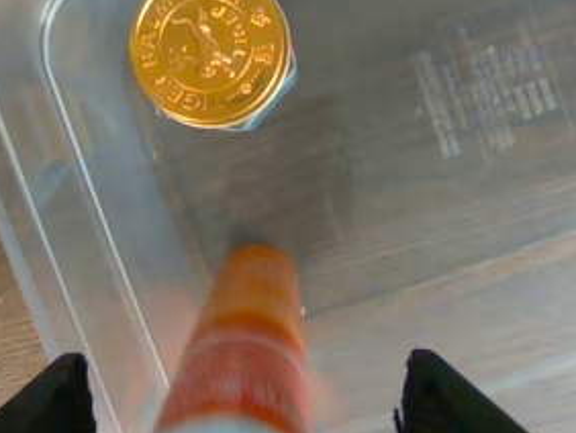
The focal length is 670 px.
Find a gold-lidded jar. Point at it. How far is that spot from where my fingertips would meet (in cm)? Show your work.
Where the fingertips would meet: pixel (246, 387), depth ≈ 9.5 cm
Gold-lidded jar: pixel (213, 60), depth ≈ 16.1 cm
Ahead = object depth - fingertip depth = 16.1 - 9.5 = 6.6 cm
Right of the fingertips ≈ -0.9 cm
Down from the fingertips ≈ -5.6 cm
Straight-line distance = √(ahead² + right² + down²) = √(6.6² + (-0.9)² + (-5.6)²) = 8.7 cm
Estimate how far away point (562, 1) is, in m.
0.211
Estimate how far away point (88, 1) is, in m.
0.159
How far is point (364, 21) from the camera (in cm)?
21.4
